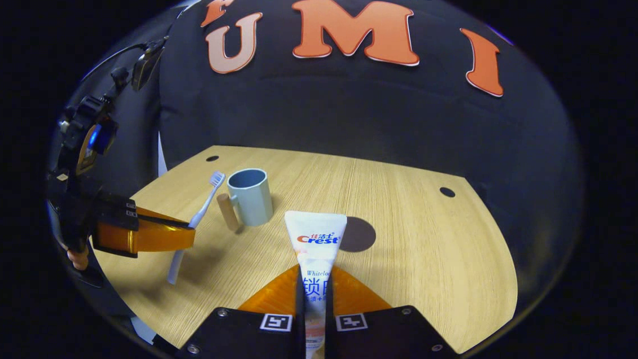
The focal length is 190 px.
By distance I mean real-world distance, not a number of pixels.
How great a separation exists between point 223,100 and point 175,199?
1.609 feet

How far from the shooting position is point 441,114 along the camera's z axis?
1.323ft

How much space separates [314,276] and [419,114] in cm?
52.9

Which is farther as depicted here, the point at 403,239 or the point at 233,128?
the point at 233,128

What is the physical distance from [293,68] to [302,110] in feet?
0.560

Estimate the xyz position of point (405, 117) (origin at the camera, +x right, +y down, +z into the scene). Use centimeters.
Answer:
(25.5, -21.2, 46.3)

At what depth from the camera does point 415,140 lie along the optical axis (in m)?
0.498

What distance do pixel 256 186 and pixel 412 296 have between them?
332mm

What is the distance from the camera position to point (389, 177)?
1.708 feet

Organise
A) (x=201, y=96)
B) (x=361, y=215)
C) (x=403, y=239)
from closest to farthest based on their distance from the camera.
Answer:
(x=403, y=239), (x=361, y=215), (x=201, y=96)

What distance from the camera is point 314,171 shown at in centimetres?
54.5

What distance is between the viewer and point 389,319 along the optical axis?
2.14 inches

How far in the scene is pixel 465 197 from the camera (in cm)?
41.2

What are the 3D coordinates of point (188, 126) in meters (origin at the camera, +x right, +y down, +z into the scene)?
(-0.649, -0.316, 0.698)

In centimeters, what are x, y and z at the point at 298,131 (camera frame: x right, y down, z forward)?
(-7.2, -19.7, 62.5)

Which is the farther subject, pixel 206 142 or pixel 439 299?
pixel 206 142

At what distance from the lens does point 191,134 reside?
2.376ft

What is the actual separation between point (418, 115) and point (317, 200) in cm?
39.8

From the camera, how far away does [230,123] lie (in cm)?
67.8

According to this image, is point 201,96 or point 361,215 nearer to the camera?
point 361,215

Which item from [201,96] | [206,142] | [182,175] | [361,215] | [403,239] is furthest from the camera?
[206,142]

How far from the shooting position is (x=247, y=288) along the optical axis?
0.209m

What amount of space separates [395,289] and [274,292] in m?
0.217
